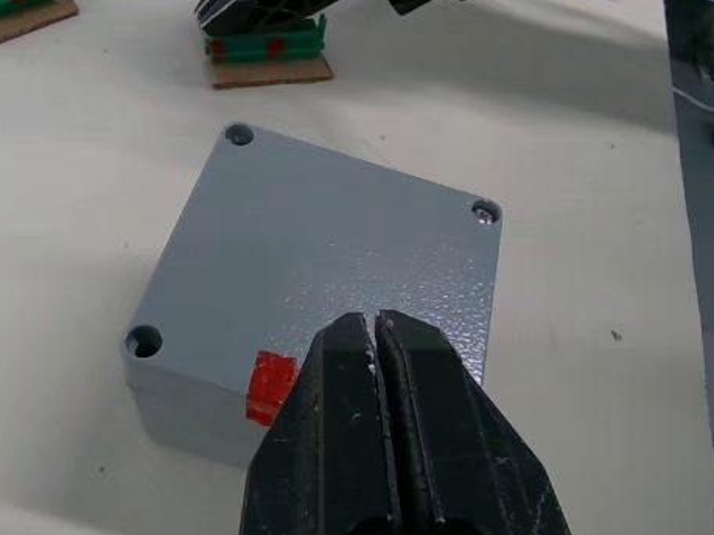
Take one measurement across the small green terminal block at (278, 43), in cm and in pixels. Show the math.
Physical size ≈ 4.6 cm
Opposite edges: (209, 57), (324, 35)
Apparent size = √((324 − 209)² + (57 − 35)²) = 117 px
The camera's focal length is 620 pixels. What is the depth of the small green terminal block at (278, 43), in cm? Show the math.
Depth = focal length × physical size ÷ apparent size = 620 × 4.6 ÷ 117 = 24.4 cm
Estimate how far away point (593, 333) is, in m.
0.216
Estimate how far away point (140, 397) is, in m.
0.142
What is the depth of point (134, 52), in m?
0.253
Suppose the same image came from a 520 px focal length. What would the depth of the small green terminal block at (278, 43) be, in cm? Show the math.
Depth = focal length × physical size ÷ apparent size = 520 × 4.6 ÷ 117 = 20.4 cm
